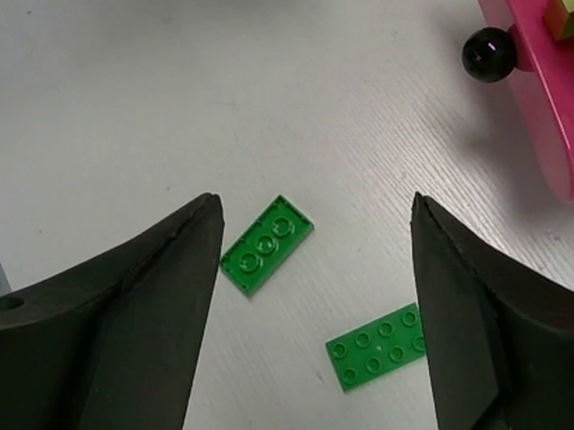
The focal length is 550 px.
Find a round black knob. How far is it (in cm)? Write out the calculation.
Location: (487, 55)
Edge pixels: (462, 54), (517, 54)
Size in the image = 517 - 462 = 55 px
Actual size ≈ 2.9 cm
Distance from the camera = focal length × actual size / size in the image = 550 × 2.9 / 55 = 29.0 cm
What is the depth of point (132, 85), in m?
0.440
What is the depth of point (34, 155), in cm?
43.1
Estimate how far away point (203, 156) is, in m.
0.411
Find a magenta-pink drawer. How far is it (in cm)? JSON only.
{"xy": [552, 118], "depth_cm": 26.8}
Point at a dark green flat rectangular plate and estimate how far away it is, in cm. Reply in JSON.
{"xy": [266, 246], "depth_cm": 37.6}
